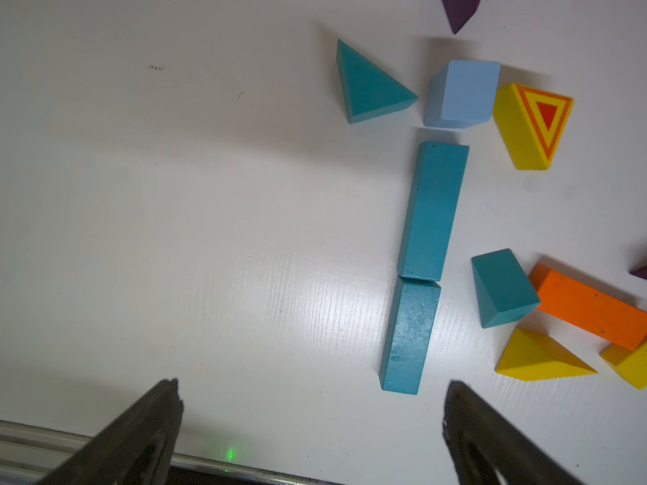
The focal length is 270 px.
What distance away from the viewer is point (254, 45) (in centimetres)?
18.2

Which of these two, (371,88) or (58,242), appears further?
(58,242)

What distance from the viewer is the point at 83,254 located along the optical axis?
0.712 feet

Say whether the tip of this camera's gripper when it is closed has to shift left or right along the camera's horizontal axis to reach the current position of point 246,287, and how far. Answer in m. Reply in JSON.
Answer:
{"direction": "left", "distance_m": 0.059}

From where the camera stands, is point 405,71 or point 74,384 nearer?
point 405,71

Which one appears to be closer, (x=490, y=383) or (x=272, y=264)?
(x=272, y=264)

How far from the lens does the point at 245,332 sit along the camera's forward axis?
230 millimetres

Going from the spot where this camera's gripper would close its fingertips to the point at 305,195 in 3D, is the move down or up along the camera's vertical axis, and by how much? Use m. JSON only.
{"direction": "up", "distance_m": 0.083}

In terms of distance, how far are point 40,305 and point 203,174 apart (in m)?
0.190

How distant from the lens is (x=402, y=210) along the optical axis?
0.676 feet

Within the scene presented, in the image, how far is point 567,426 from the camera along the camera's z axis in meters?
0.246

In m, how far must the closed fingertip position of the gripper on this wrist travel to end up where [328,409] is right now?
0.177

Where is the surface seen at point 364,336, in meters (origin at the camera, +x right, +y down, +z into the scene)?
(0.034, 0.074, 0.229)

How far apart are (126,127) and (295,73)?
0.131 metres

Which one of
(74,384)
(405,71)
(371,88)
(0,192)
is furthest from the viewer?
(74,384)

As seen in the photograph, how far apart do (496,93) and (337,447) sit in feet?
0.954

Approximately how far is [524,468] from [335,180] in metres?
0.170

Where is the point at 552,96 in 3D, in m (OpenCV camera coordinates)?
(0.132, -0.079, 0.163)

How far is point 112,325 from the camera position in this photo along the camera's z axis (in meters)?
0.231

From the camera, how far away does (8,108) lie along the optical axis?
193 mm

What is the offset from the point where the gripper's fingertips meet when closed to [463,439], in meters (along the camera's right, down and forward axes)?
(0.047, 0.006, -0.010)

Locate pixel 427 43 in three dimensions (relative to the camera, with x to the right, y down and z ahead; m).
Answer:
(0.068, -0.123, 0.182)

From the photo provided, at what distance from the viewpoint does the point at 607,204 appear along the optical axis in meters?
0.204

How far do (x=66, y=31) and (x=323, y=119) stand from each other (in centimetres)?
18.9

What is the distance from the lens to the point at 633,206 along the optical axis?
0.669 feet

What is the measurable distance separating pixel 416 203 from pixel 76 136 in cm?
25.6

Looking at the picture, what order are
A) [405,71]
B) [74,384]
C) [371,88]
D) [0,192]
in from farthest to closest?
[74,384] → [0,192] → [405,71] → [371,88]
